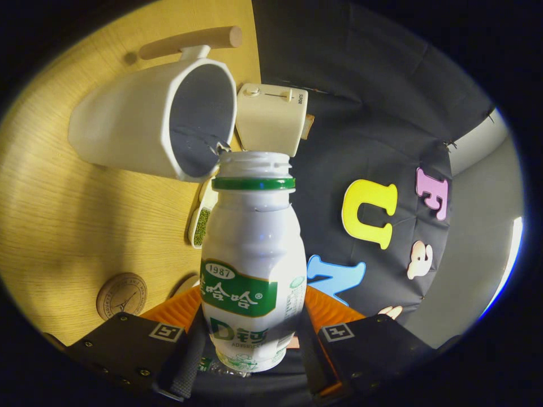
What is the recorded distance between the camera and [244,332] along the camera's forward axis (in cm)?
7.4

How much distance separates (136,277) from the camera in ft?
0.664

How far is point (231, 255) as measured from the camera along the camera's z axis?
7.2 cm

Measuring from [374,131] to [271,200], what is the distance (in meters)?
1.107

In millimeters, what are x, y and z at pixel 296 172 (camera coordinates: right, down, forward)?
(109, -155, 782)

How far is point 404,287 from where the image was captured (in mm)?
738

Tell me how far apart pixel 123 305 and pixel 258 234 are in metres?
0.268

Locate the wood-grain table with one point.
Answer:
(59, 215)

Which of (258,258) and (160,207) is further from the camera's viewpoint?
(160,207)

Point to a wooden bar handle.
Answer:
[192, 43]

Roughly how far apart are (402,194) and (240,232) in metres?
1.052

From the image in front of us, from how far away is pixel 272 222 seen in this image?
0.078m

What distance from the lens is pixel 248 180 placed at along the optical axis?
0.074 m

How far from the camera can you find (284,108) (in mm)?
359

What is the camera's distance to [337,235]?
2.463ft

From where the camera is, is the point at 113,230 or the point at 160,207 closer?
the point at 113,230

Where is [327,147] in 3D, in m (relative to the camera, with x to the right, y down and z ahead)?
(0.271, -0.305, 0.822)

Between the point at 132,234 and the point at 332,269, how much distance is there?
0.746 meters

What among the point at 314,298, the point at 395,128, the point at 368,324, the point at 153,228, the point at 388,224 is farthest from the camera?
the point at 395,128
